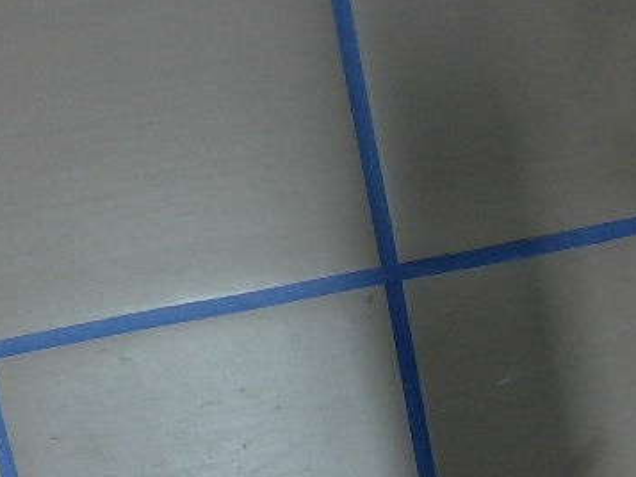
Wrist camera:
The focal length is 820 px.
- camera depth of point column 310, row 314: 46.7cm
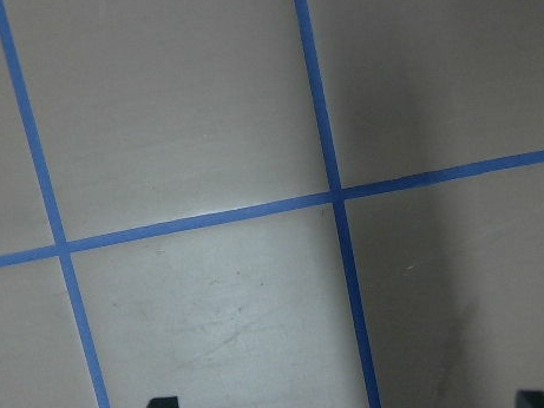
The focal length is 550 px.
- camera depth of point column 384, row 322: 47.8cm
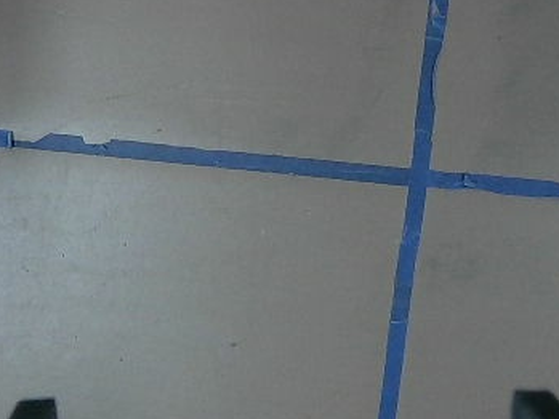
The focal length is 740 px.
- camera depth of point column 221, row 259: 43.3cm
